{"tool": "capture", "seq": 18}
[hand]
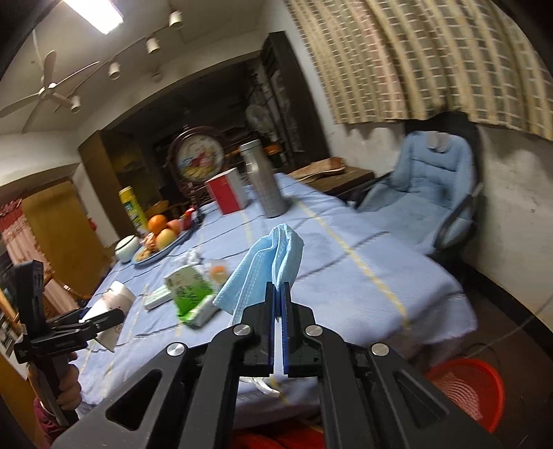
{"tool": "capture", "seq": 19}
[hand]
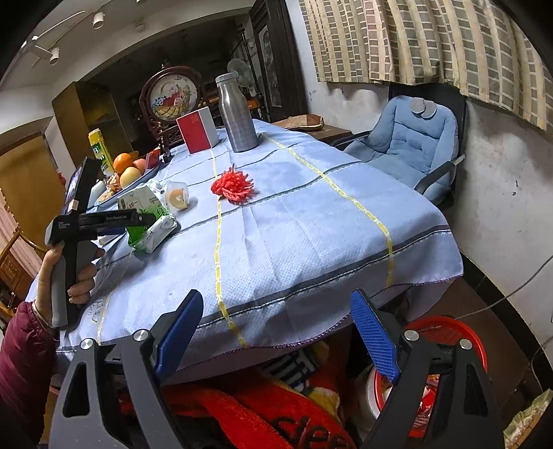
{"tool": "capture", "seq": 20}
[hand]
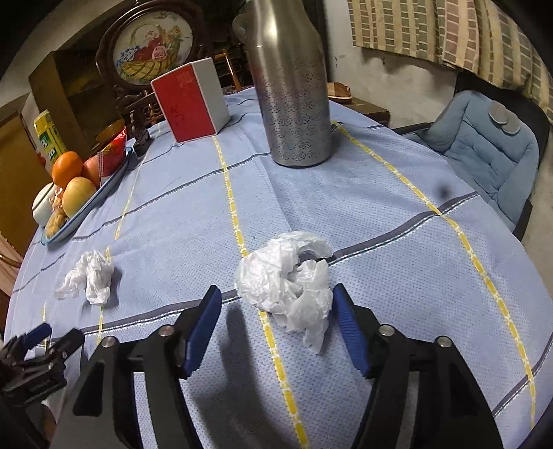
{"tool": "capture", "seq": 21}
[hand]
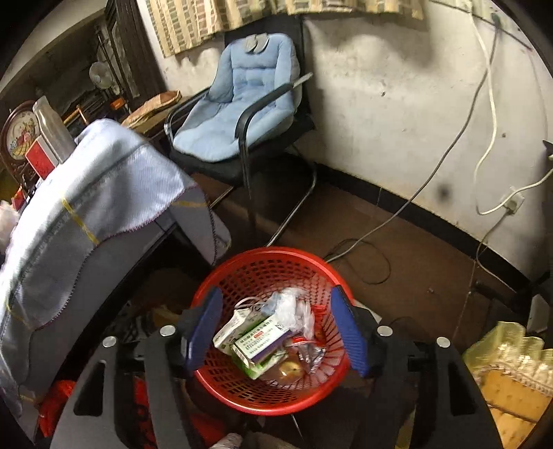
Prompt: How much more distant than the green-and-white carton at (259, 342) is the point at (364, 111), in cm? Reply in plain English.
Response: From the camera, the point at (364, 111) is more distant than the green-and-white carton at (259, 342) by 41.9 cm.

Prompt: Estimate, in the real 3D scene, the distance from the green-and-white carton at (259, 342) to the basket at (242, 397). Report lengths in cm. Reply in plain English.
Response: The direct distance between the green-and-white carton at (259, 342) and the basket at (242, 397) works out to 8.1 cm.

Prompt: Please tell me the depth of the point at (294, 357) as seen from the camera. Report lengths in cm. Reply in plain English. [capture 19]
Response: Along the camera's viewing axis, the point at (294, 357) is 32.9 cm out.

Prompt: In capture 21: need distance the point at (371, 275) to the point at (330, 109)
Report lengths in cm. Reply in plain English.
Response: As the crow flies, the point at (371, 275) to the point at (330, 109) is 71.6 cm.

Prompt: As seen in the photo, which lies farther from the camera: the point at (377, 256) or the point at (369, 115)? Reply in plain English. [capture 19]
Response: Of the point at (377, 256) and the point at (369, 115), the one sitting further away is the point at (369, 115).

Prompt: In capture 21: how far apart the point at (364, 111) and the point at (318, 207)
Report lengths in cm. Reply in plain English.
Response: In the real scene, the point at (364, 111) and the point at (318, 207) are separated by 51.8 cm, point to point.

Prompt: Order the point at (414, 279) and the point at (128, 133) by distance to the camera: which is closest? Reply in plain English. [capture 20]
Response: Looking at the point at (414, 279) and the point at (128, 133), the camera sits closer to the point at (414, 279).

